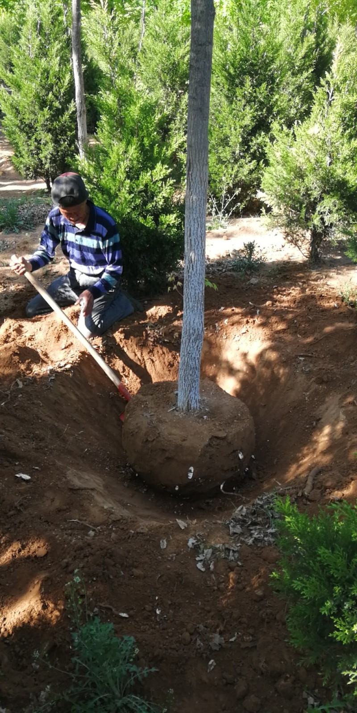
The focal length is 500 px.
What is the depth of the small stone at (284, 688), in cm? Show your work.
Endpoints: (288, 678), (288, 699)
Real span ≈ 9.9 cm
Apparent span = 699 - 678 = 21 px
Depth = focal length * real span / apparent span = 500 * 9.9 / 21 = 235.7 cm
